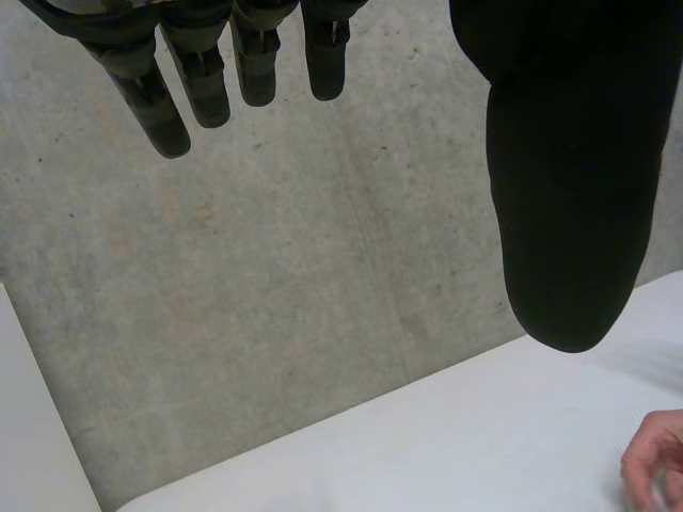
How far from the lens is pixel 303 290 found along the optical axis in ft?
2.400

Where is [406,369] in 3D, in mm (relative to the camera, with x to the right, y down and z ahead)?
(118, 205, 780)

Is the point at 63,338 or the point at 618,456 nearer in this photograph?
the point at 618,456

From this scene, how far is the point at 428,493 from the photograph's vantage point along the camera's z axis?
502mm

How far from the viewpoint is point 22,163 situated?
2.063ft

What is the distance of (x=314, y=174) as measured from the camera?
722 millimetres

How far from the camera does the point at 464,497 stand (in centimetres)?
47.9

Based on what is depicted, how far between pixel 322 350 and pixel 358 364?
0.071 meters

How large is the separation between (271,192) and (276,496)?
46.5cm

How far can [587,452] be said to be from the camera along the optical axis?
0.477 m

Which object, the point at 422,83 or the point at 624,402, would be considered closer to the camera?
the point at 624,402

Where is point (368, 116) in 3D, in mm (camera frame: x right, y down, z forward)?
(46, -251, 735)

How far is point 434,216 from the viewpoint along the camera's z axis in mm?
772

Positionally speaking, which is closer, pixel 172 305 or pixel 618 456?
pixel 618 456

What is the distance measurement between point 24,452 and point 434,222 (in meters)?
0.713

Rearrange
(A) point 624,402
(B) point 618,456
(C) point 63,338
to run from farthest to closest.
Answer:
(C) point 63,338 > (A) point 624,402 > (B) point 618,456

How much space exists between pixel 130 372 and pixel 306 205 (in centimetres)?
40.2

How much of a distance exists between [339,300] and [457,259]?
0.236 metres

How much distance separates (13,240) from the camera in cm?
63.4

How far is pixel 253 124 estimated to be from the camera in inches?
27.37

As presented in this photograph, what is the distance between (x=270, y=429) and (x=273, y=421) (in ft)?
0.046

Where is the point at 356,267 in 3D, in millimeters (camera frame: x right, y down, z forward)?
(26, 14, 748)

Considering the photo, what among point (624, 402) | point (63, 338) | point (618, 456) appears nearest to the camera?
point (618, 456)
